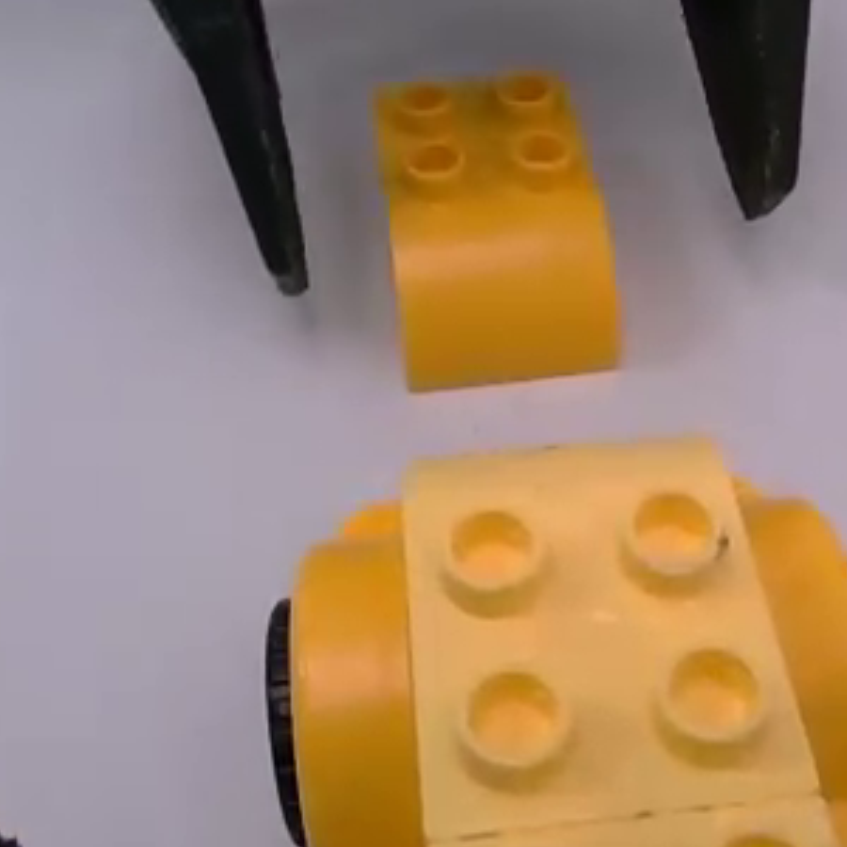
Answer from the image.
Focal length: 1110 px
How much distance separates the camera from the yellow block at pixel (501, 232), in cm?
16.0

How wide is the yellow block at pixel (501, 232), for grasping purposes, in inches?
1.2

